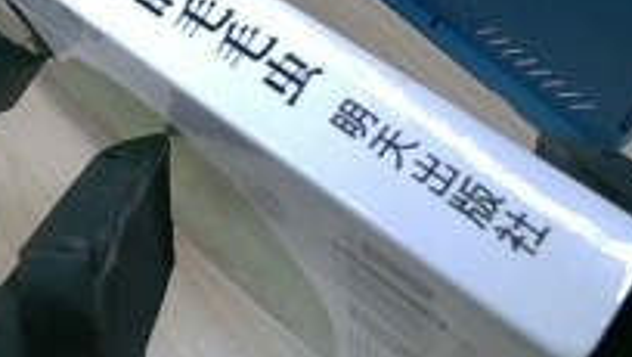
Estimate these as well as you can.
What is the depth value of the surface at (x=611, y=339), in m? It's roughly 0.087 meters from the lens.
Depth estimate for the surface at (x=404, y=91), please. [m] 0.076 meters.
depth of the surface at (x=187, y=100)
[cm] The surface at (x=187, y=100) sits about 8.1 centimeters away.
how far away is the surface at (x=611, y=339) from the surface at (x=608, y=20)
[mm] Best guess: 137 millimeters.
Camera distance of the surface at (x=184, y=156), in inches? The camera is 4.5 inches from the surface at (x=184, y=156).
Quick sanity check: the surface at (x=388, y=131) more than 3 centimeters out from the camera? Yep
